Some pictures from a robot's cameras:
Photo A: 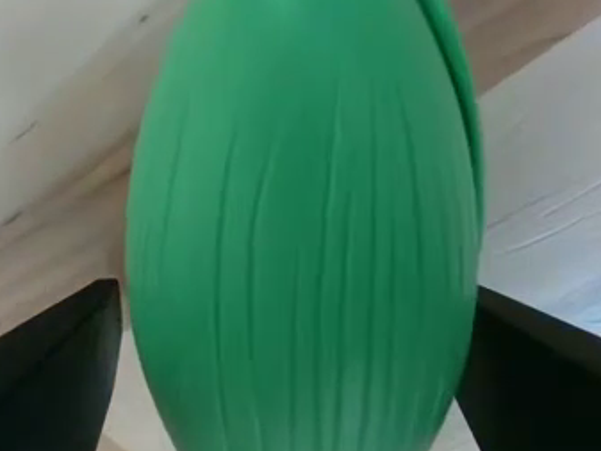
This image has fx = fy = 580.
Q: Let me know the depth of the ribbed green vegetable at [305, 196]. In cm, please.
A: 7 centimetres
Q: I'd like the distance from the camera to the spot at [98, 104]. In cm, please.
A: 9 centimetres
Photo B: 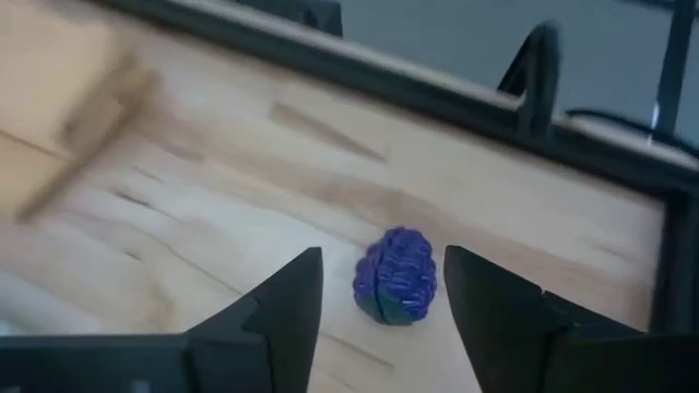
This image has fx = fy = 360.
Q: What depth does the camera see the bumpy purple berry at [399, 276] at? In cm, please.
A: 19 centimetres
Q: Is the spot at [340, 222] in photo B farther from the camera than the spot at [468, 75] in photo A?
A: yes
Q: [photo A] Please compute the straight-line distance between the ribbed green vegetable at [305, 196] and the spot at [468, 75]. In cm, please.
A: 4 centimetres
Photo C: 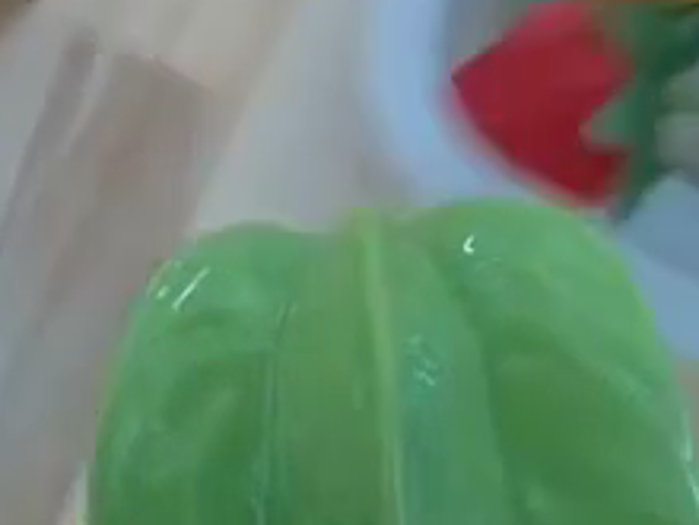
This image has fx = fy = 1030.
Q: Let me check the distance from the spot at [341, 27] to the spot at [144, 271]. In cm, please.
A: 5 centimetres
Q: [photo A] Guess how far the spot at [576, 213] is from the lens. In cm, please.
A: 11 centimetres
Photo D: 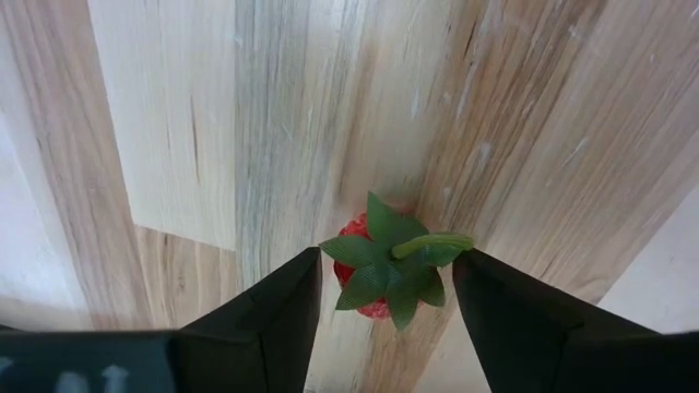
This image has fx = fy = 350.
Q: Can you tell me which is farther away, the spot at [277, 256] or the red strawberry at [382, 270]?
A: the spot at [277, 256]
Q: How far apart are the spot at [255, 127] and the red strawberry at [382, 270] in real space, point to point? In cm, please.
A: 6 centimetres
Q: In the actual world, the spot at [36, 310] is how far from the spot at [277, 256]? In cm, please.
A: 16 centimetres
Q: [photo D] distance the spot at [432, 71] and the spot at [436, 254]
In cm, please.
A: 5 centimetres
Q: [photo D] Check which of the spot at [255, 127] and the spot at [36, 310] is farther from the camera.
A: the spot at [36, 310]
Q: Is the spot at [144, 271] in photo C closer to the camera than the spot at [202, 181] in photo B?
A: yes
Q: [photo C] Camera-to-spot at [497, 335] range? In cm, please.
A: 8 centimetres
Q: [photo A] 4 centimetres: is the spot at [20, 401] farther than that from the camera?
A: yes
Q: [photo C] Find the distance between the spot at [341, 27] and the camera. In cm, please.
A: 18 centimetres
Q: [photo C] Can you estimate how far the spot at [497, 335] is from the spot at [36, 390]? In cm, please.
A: 10 centimetres
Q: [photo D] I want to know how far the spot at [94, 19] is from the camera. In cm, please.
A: 10 centimetres
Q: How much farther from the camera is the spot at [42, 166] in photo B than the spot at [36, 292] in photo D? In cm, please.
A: 8 centimetres
